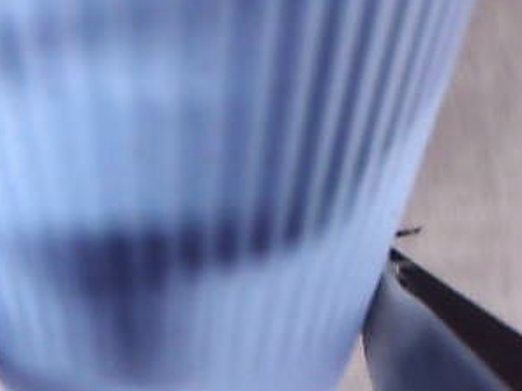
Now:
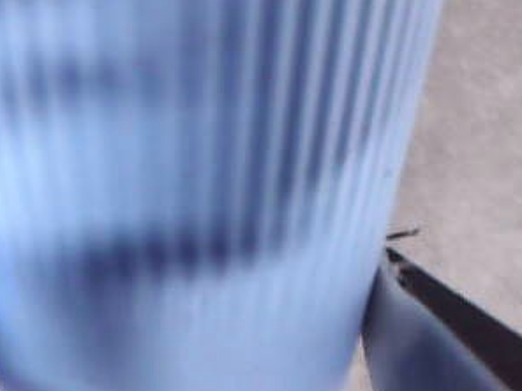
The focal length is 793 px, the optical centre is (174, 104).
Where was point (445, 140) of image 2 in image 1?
[514, 59]
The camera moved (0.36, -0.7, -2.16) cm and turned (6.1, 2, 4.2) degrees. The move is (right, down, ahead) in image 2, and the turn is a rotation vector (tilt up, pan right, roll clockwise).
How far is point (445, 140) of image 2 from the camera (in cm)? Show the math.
Match in image 1: (514, 59)
Lens distortion: small
Without the rotation = (514, 59) rotated by (-6.1, -2, -4.2) degrees = (480, 120)
Shift in x = 480 - 445 = 35 px
Pixels from centre = 480 - 174 = 306 px
Depth = (focal length × move right - pixels from centre × move ahead) / shift = (793 × 0.36 - 306 × (-2.16)) / 35 = (285.48 - (-660.96)) / 35 = 946.44 / 35 = 27.0 cm
